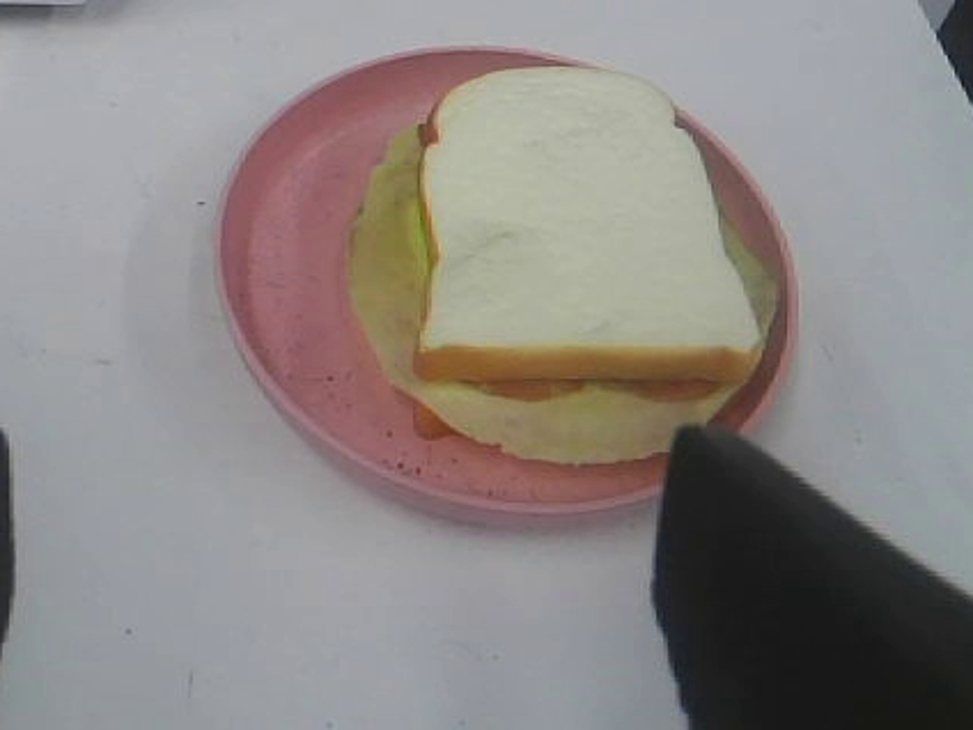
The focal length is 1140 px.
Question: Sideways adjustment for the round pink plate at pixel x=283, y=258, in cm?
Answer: Left 1.5 cm

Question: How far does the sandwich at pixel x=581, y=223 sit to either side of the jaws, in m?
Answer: Right 0.088 m

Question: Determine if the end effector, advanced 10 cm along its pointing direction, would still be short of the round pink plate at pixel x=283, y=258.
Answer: Yes

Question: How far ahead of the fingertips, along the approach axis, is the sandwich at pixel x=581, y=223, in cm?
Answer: 26.2 cm

